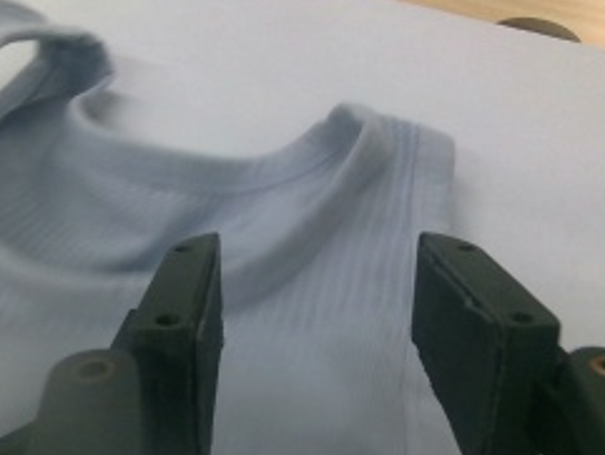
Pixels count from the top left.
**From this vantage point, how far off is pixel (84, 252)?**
That's 7.5in.

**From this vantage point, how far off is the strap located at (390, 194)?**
That's 7.8in.

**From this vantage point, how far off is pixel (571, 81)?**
That's 9.4in.

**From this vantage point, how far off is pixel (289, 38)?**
That's 10.4in.

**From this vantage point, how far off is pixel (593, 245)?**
That's 7.5in.

